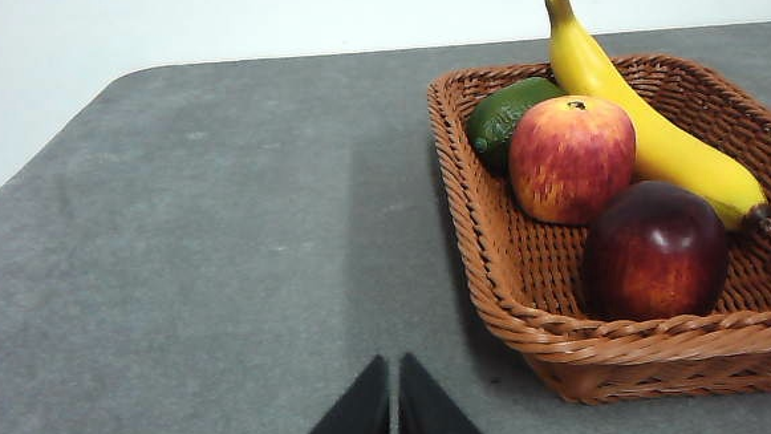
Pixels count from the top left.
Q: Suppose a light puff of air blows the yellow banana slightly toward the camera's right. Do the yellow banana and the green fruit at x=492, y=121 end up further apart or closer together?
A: Further apart
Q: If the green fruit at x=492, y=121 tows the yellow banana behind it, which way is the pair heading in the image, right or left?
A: Left
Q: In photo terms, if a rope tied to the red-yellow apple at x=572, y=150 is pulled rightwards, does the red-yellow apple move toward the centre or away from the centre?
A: Away from the centre
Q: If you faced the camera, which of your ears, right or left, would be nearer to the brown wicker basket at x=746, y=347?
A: Left
